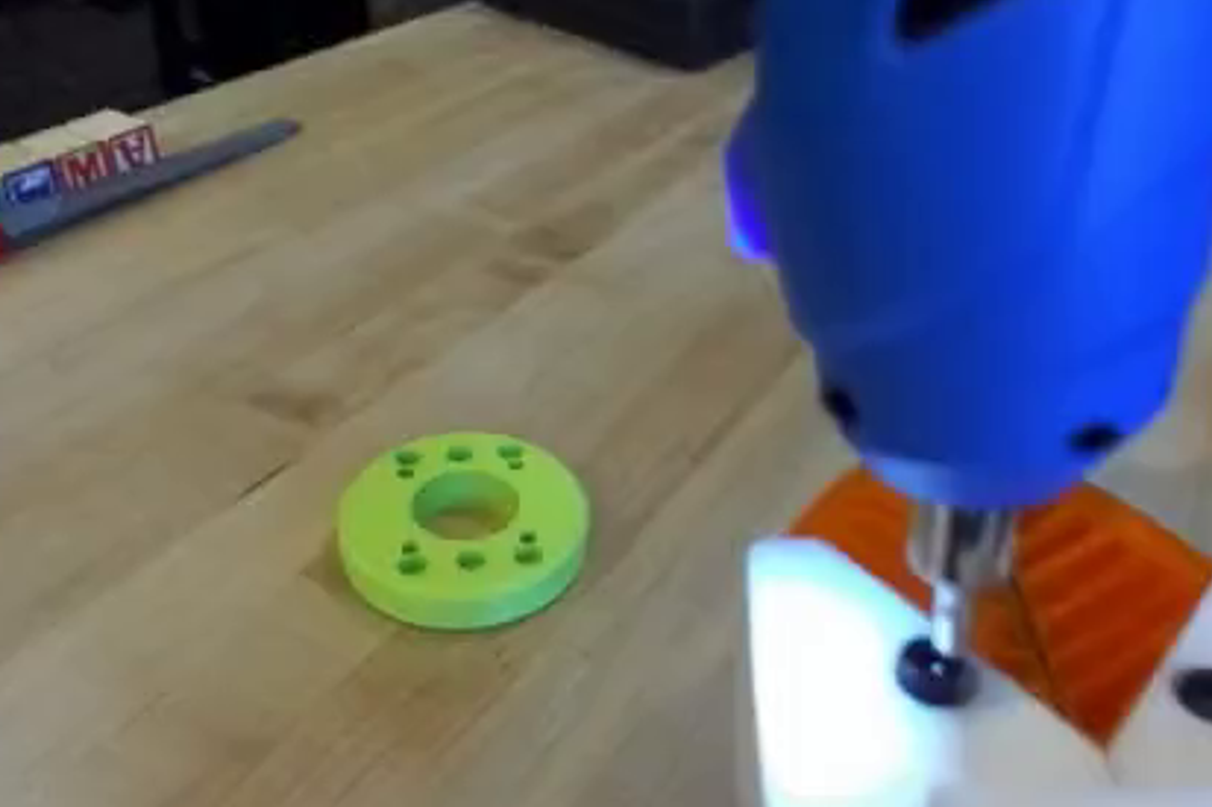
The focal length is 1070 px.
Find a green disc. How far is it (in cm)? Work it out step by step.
Location: (462, 517)
Opposite edges: (338, 531), (588, 531)
Size in pixels = 588 − 338 = 250 px
Physical size ≈ 8.6 cm
Depth = focal length × physical size / size in pixels = 1070 × 8.6 / 250 = 36.8 cm
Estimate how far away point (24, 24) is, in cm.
290.3
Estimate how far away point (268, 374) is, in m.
0.465
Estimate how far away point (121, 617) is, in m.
0.352
